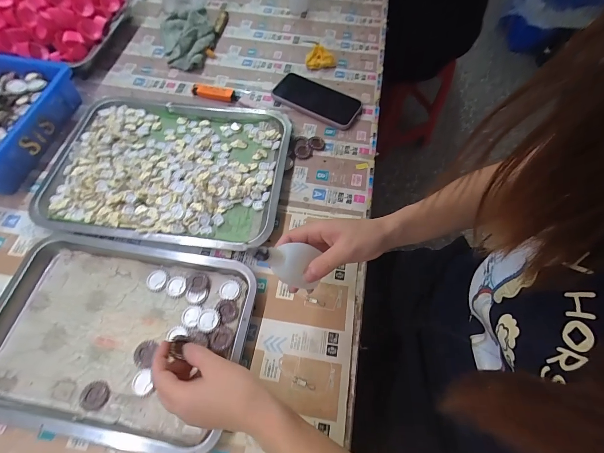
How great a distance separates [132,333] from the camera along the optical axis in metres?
0.359

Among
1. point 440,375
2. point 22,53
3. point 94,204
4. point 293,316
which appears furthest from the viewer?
point 22,53

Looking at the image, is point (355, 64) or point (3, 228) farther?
point (355, 64)

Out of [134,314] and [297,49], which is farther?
[297,49]

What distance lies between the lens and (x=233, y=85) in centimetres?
57.0

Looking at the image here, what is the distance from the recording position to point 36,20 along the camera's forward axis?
0.534 m

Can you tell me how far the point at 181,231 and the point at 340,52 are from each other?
1.643 ft

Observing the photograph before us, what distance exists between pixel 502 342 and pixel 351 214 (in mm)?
245

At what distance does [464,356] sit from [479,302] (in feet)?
0.831

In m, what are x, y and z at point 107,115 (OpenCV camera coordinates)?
(-0.345, -0.197, 0.512)

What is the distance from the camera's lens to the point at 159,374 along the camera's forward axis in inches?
10.47

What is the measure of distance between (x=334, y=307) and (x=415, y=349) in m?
0.230

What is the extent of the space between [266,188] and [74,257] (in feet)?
0.930

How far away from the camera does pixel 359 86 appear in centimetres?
56.2

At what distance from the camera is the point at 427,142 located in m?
1.390

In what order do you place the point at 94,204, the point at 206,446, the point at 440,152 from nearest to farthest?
the point at 206,446 → the point at 94,204 → the point at 440,152

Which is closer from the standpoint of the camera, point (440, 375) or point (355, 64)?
point (440, 375)

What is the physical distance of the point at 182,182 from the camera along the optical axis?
447mm

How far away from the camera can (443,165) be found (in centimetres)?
135.0

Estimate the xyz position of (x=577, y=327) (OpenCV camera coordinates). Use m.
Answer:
(0.182, 0.067, 0.190)

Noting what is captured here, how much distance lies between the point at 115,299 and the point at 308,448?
0.296 meters

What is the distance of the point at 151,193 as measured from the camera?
436 mm

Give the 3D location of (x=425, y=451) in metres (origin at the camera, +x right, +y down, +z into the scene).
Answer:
(0.187, 0.340, 0.437)
